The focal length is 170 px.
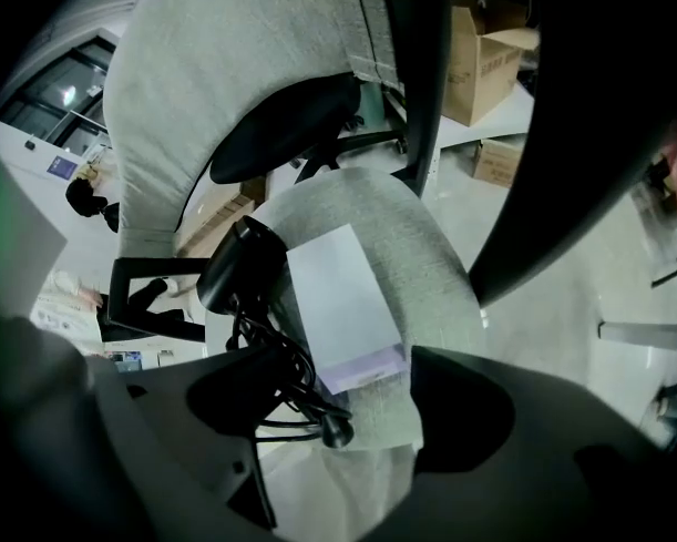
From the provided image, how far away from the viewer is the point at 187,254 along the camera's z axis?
1.25m

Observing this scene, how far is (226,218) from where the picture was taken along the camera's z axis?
1.00m

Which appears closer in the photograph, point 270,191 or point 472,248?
point 472,248

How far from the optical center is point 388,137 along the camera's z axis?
572mm

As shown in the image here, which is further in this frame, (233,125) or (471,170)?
(471,170)

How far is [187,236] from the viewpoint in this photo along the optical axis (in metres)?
1.13

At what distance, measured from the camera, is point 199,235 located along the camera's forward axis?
1101 millimetres

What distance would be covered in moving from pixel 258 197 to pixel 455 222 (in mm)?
1039

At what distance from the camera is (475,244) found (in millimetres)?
460

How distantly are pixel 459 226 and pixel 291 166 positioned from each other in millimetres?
904

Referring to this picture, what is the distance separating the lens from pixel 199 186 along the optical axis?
3.521 ft

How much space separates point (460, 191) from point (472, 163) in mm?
147

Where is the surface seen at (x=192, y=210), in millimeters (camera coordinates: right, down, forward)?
(-1351, -547, 1185)

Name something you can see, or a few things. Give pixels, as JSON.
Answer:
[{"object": "white box", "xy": [342, 307]}, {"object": "hair dryer", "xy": [240, 262]}]

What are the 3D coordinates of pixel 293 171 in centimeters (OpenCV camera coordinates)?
(-26.8, -58.3, 86.4)

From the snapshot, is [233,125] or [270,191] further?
[270,191]

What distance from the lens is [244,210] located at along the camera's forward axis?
0.90 meters

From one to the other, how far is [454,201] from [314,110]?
54.1 centimetres
